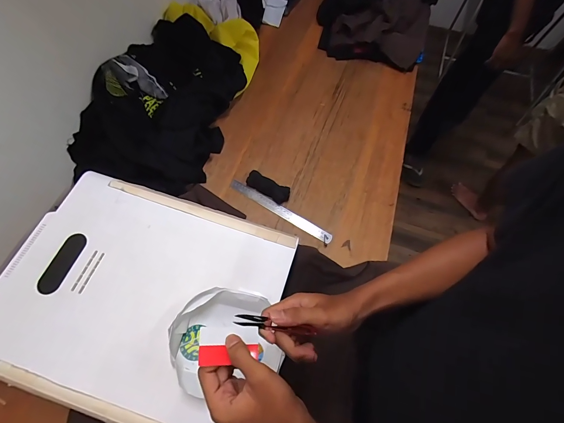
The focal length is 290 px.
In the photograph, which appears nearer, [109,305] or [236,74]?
[109,305]

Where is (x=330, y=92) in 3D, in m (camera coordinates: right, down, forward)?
(0.184, -0.445, 1.104)

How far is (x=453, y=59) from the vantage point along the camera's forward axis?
2099 millimetres

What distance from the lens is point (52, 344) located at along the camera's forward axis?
1.677 feet

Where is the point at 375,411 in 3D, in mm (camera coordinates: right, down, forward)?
(150, 322, 473)

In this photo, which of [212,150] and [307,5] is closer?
[212,150]

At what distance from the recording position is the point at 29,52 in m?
0.741

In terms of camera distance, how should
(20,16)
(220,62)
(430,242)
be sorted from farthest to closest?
(430,242)
(220,62)
(20,16)

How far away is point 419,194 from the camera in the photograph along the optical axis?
1.774 metres

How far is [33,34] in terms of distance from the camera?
73.1cm

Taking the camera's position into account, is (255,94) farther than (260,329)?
Yes

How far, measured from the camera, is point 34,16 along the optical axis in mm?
717

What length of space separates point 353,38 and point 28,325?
1225 mm

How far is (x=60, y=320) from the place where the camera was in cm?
52.9

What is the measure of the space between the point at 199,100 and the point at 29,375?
75.3cm

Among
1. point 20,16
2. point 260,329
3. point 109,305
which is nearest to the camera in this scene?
point 260,329

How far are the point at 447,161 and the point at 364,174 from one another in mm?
1174

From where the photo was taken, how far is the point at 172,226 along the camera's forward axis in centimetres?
61.4

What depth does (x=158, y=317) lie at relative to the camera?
553 millimetres

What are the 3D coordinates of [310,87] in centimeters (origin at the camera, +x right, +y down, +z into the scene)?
(10.7, -46.3, 109.9)

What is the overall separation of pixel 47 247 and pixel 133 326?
24.0 centimetres

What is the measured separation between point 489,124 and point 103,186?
7.180ft

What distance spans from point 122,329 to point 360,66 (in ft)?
3.706
